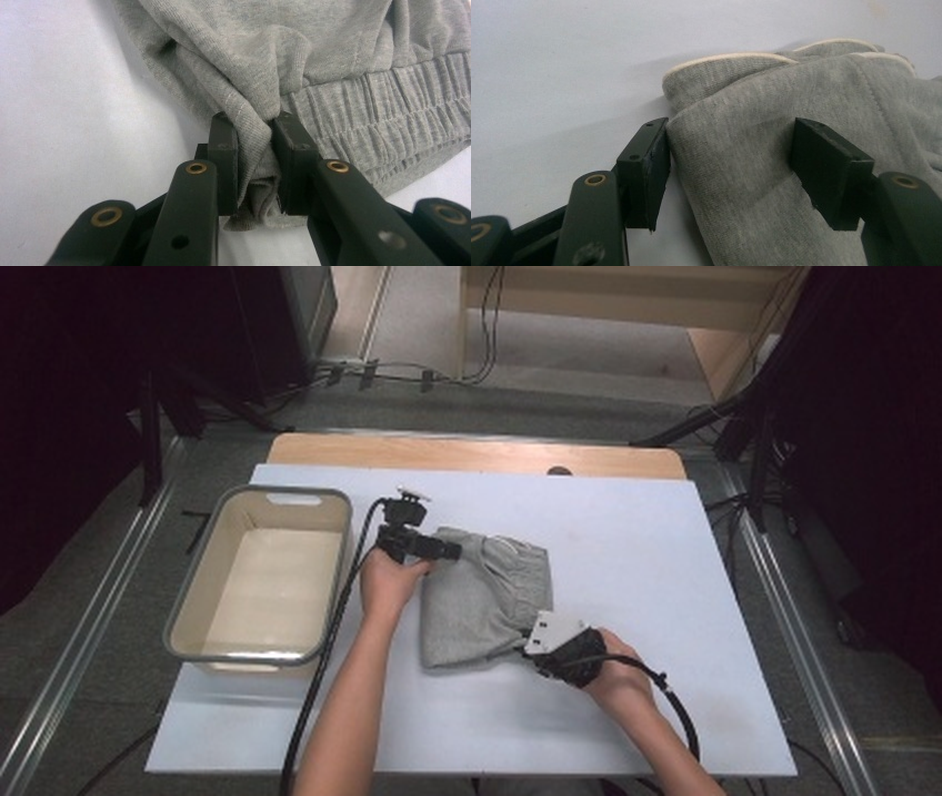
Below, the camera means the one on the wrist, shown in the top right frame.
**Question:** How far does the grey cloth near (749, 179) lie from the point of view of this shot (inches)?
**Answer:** 3 in

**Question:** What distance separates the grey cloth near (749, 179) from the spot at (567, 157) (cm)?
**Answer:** 7 cm

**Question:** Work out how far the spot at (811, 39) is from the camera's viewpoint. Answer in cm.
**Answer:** 17 cm

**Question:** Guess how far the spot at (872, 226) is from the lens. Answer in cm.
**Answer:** 6 cm

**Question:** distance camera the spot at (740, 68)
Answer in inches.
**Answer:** 4 in

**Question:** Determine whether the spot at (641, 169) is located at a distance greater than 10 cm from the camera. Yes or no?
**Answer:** No

